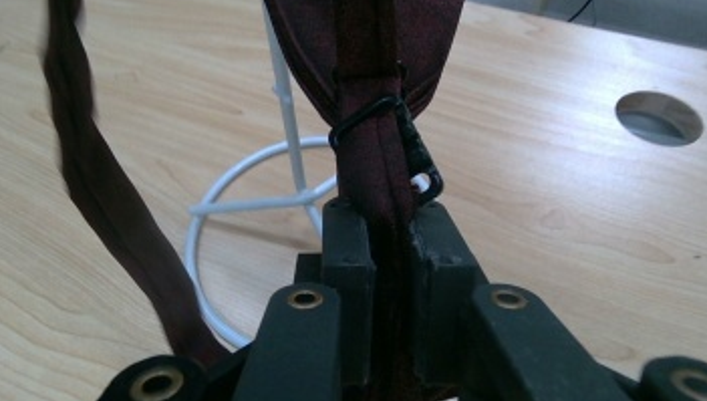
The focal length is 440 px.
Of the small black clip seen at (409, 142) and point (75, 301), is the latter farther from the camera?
Yes
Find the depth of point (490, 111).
The depth is 283 millimetres.
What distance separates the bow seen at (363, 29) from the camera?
Approximately 92 millimetres.
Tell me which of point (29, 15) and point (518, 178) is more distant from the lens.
The farther one is point (29, 15).
